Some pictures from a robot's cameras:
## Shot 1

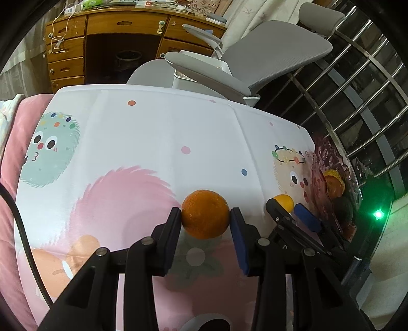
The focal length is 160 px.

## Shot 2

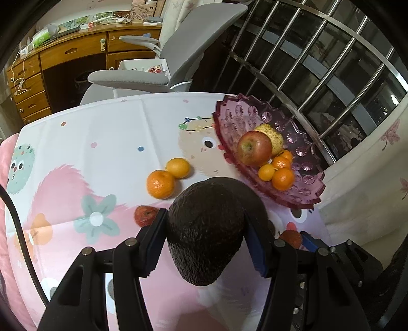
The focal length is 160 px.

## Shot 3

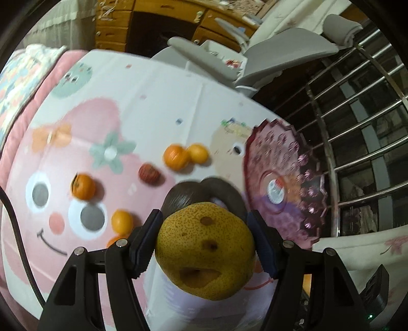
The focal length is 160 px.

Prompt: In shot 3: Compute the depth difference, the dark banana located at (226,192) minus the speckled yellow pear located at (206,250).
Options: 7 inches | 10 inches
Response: 7 inches

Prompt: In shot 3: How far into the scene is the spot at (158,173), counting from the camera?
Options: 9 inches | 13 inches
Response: 9 inches

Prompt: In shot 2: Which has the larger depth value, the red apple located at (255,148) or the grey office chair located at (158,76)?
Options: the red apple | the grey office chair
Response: the grey office chair

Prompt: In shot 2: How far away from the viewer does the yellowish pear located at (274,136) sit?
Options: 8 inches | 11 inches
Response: 11 inches

